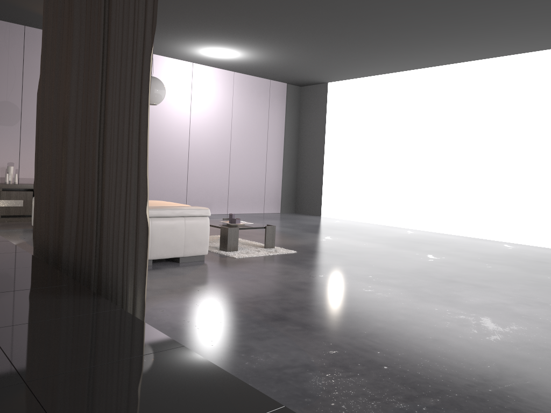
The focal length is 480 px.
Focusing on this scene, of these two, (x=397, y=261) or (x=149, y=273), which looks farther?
(x=397, y=261)

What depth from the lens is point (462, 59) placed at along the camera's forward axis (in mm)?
8066

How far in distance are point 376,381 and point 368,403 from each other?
0.22m

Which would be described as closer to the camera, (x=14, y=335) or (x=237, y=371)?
(x=14, y=335)

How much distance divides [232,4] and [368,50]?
276 centimetres

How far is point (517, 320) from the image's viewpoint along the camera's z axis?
322 centimetres

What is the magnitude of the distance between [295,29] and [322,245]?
3.12 meters

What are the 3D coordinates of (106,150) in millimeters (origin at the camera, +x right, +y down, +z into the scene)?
(-912, -174, 2576)

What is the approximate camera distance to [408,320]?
10.1 ft

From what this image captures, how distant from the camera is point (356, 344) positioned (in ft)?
8.51

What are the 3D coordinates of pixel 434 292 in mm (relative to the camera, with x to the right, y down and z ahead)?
(1306, 898, 3914)

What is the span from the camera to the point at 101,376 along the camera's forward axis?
4.48ft

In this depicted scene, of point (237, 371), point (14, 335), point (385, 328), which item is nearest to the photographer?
point (14, 335)

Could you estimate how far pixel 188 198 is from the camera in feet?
30.9

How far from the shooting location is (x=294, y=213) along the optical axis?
36.9 feet

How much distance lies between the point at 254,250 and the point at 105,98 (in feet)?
10.3

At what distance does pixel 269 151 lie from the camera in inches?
423

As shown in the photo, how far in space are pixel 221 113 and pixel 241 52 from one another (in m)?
1.78

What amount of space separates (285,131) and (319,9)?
516cm

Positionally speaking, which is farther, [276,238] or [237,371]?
[276,238]

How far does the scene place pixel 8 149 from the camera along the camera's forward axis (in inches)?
288

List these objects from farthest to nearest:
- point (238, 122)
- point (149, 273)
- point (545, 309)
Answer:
point (238, 122) → point (149, 273) → point (545, 309)

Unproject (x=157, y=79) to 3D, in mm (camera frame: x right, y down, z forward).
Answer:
(-1210, -1062, 4882)
